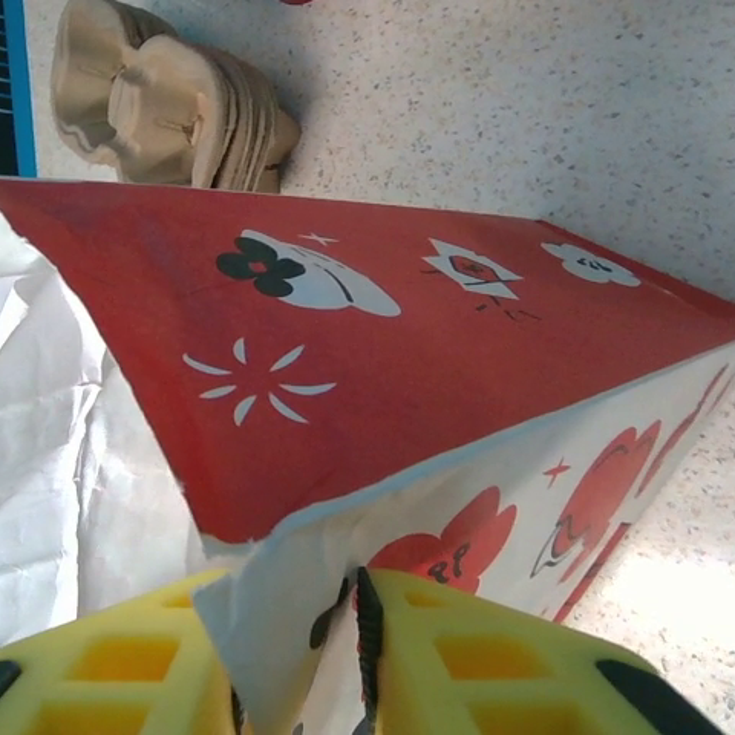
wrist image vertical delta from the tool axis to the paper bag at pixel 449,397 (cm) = up 2.1
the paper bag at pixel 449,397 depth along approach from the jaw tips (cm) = 2.6
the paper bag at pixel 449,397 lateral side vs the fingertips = right
